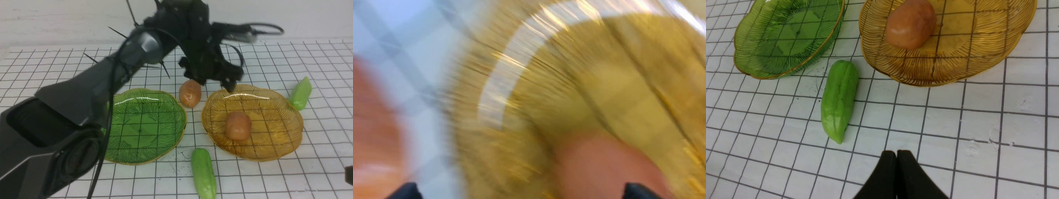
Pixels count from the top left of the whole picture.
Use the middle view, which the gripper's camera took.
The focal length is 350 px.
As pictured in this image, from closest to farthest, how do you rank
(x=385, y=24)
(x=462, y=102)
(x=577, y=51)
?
(x=462, y=102) < (x=385, y=24) < (x=577, y=51)

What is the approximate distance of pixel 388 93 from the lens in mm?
236

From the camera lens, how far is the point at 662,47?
27.9 centimetres

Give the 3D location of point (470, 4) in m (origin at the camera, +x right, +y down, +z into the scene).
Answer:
(-0.042, -0.067, 0.253)

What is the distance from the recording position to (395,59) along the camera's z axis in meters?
0.24

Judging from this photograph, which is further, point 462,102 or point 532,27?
point 532,27

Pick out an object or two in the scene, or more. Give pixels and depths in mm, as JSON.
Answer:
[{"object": "amber plate", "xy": [635, 72], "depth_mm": 272}, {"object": "potato", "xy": [600, 170], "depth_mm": 232}]

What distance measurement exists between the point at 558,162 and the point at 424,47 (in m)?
0.12

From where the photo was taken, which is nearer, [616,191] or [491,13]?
[616,191]

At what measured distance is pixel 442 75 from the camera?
0.801ft

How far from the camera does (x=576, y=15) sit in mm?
262

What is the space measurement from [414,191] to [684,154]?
228mm

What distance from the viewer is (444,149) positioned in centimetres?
23.9

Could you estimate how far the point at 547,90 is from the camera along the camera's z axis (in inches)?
10.08

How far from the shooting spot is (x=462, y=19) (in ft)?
0.82

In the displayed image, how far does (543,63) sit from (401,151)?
0.11 meters

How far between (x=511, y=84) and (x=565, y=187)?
8.0cm

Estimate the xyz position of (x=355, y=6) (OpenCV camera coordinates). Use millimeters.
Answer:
(-116, -62, 238)
